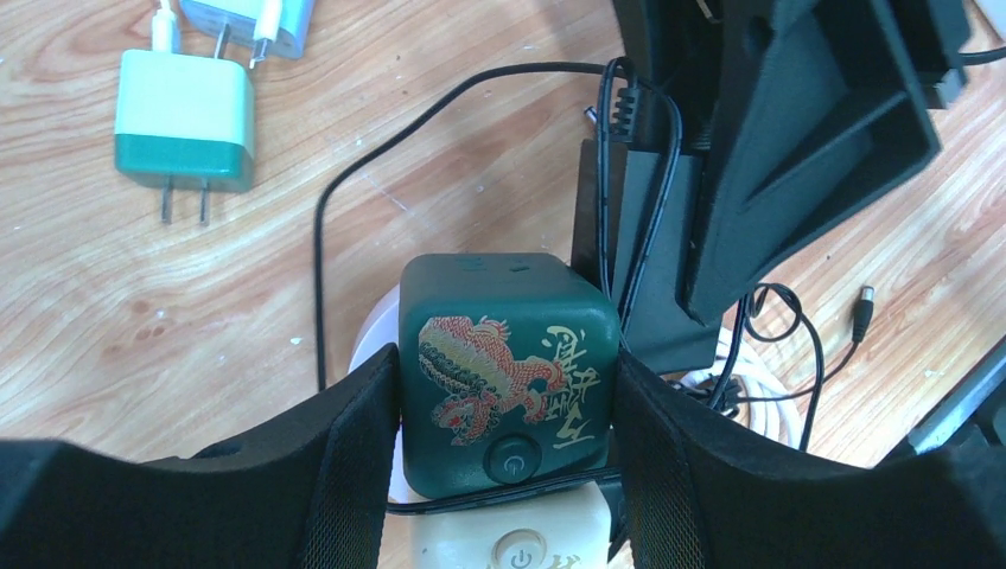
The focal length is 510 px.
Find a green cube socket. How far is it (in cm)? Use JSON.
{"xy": [508, 325], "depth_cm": 12.3}
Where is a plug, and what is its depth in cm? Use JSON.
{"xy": [186, 94], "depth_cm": 18.2}
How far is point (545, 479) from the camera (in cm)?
13.6
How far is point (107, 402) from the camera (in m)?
0.193
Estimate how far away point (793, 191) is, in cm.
14.8
